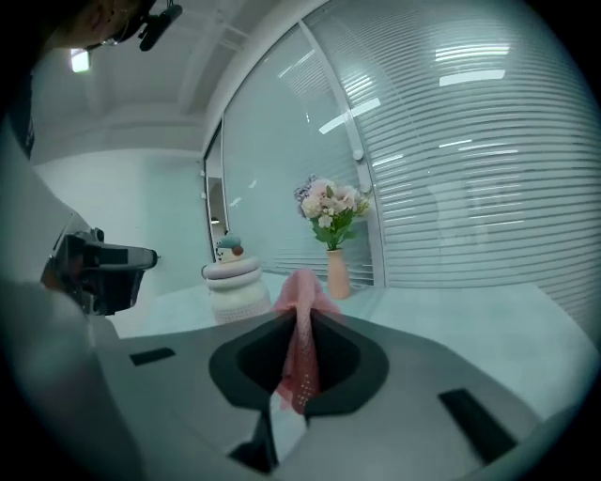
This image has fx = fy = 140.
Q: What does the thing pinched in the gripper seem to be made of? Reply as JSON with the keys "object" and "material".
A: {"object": "pink cloth", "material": "fabric"}
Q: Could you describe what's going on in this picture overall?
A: A gripper with black fingertips is holding a piece of pink fabric above a white table. Behind it stand a vase of artificial-looking flowers and a white, rounded object with a small figure on top. Glass panels with blinds line the background, and another dark gripper-like device is visible at the left.
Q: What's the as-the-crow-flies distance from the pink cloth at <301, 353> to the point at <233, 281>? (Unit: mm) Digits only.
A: 93
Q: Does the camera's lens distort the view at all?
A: Yes, it is a wide fisheye-style view with curved lines and dark corners.
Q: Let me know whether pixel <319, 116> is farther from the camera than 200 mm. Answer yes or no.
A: yes
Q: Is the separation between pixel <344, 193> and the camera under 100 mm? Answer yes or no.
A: no
